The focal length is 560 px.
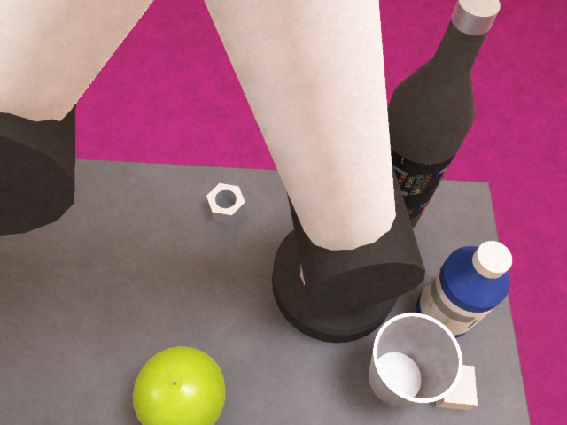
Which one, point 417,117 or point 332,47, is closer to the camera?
point 332,47

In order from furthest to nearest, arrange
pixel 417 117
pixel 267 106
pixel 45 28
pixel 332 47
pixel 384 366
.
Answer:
pixel 384 366
pixel 417 117
pixel 267 106
pixel 332 47
pixel 45 28

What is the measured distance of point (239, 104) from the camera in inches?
74.63

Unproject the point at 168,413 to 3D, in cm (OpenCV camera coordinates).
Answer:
(-9.7, 17.0, 47.2)

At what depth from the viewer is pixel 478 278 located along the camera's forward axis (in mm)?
493

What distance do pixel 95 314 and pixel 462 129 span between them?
40.5 centimetres

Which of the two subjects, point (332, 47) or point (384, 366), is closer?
point (332, 47)

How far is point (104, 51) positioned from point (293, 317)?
1.223 feet

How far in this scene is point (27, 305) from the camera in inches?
22.97

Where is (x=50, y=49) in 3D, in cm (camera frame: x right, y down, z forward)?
(-9.5, -6.7, 22.9)

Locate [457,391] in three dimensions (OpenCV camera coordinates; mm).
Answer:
(167, 172, 539)

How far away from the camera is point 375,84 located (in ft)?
0.96

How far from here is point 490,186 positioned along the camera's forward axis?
1792 mm

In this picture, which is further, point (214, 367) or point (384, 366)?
point (384, 366)

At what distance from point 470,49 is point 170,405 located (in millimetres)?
374

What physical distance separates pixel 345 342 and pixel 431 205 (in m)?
0.20

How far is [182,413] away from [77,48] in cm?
33.9

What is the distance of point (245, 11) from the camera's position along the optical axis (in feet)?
0.74

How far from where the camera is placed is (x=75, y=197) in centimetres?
64.9

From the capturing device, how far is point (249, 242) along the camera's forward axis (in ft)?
2.08

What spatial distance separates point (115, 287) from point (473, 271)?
1.191 feet

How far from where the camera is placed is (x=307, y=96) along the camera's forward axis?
0.27 metres

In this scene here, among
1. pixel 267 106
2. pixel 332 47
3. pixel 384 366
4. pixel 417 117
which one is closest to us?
pixel 332 47
